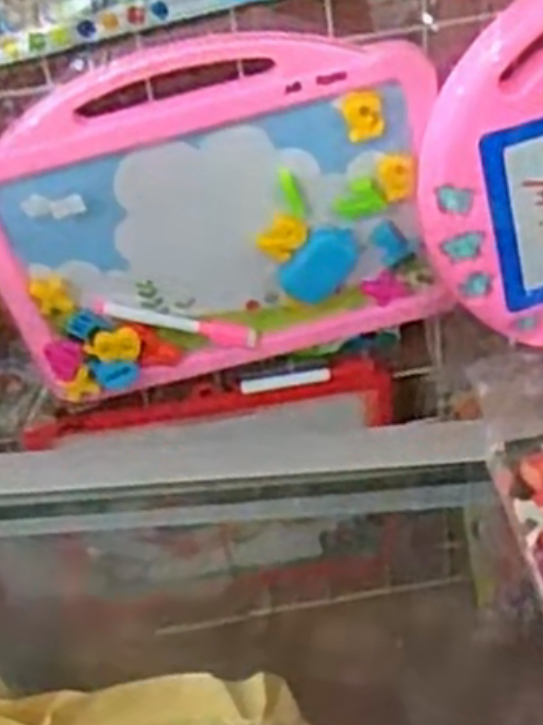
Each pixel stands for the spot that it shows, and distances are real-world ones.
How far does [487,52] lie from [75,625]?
570 mm

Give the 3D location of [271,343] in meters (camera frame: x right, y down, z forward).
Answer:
(0.000, -0.013, 0.829)

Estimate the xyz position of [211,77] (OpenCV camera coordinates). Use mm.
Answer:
(-35, -170, 709)

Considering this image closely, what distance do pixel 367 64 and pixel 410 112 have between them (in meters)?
0.041

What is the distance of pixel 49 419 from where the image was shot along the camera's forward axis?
0.855 m

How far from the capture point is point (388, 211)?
75.7 cm

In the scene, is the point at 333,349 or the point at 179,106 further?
the point at 333,349

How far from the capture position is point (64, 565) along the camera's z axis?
3.076 feet

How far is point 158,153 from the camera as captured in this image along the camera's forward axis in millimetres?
730

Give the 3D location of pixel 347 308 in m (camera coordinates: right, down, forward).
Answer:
(0.054, -0.037, 0.813)

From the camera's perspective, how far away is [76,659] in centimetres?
98.7

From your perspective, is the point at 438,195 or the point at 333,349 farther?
the point at 333,349

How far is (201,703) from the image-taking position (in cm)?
60.0

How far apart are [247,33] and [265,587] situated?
1.618 feet

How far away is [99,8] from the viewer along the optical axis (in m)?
0.666

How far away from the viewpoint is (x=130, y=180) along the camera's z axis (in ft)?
2.417

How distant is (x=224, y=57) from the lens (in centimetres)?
69.9

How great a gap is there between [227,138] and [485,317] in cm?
21.3

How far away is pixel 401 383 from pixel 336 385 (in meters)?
0.049

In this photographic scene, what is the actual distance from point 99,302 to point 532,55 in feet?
1.047
